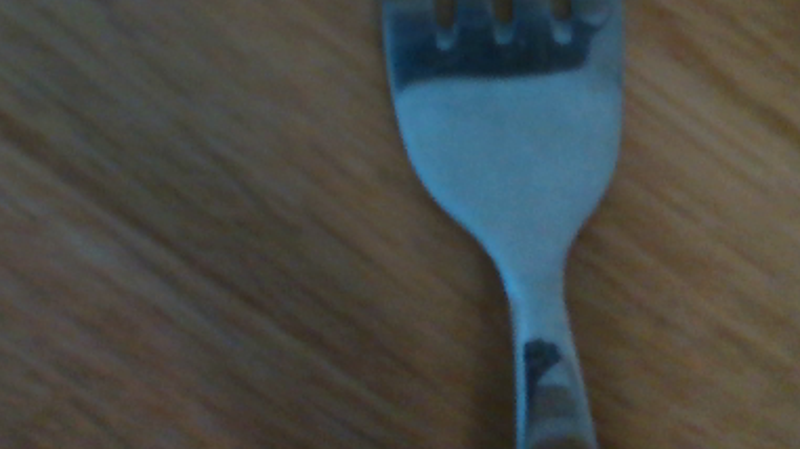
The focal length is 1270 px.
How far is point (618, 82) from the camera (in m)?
0.147
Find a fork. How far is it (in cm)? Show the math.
Location: (504, 99)
Edge pixels: (400, 125), (620, 124)
Apparent size = √((620 − 400)² + (125 − 124)²) = 220 px
Real size ≈ 2.5 cm
Distance from the camera = focal length × real size / apparent size = 1270 × 2.5 / 220 = 14.4 cm
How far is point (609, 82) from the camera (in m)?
0.147
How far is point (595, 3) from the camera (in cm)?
14.8
